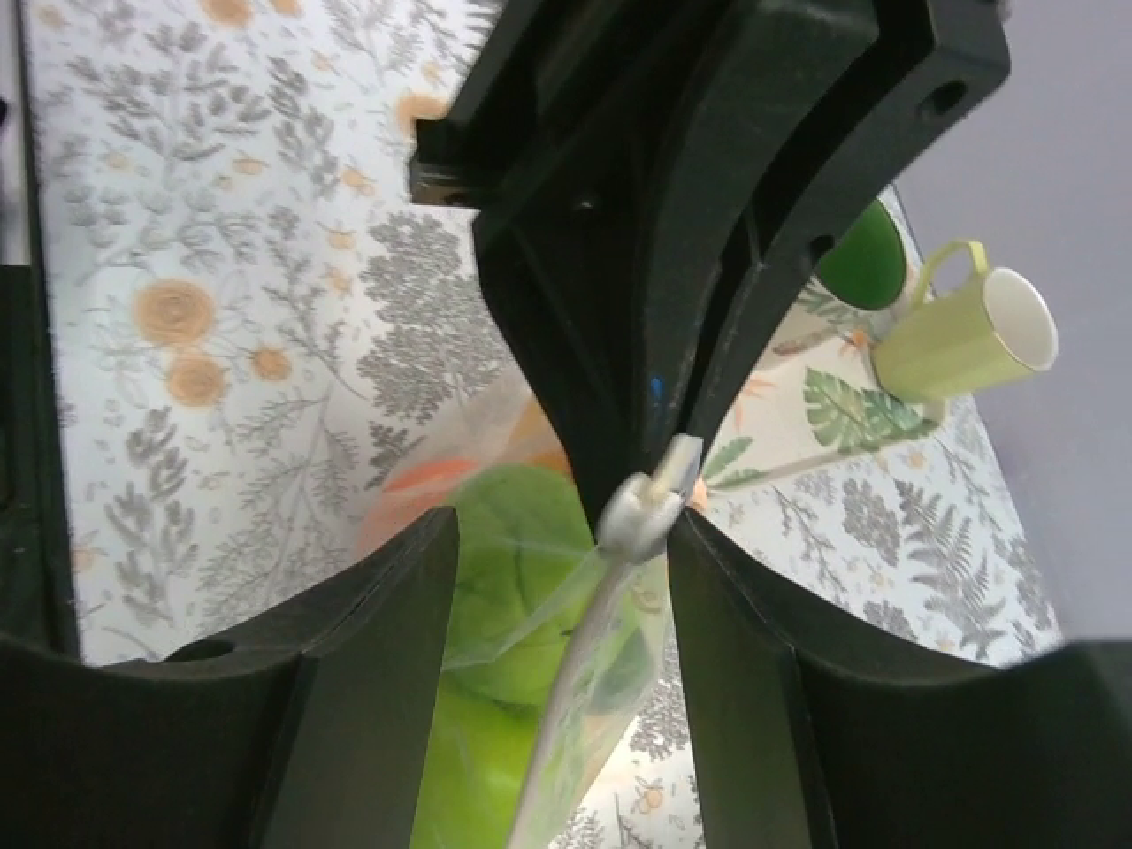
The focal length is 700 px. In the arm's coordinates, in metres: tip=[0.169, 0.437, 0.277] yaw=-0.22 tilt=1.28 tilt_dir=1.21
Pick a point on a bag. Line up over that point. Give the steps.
Bag: pixel (504, 706)
Going straight down, the gripper lands at: (484, 564)
Gap right in the image ≈ 0.013 m
Gap up in the image ≈ -0.037 m
Image right, in the arm's axes = (cos(yaw), sin(yaw)) = (cos(-0.22), sin(-0.22)) = (0.976, -0.218)
Image up, in the arm's axes = (-sin(yaw), cos(yaw)) = (0.218, 0.976)
Move = gap right × image right + gap up × image up = 0.013 × (0.976, -0.218) + (-0.037) × (0.218, 0.976) = (0.005, -0.039) m
Target = tip + move = (0.169, 0.437) + (0.005, -0.039) = (0.174, 0.398) m
Length of the move = √(0.005² + (-0.039)²) = 0.039 m
Lined up to begin with (within 0.02 m)? 0.039 ≥ 0.02, so no
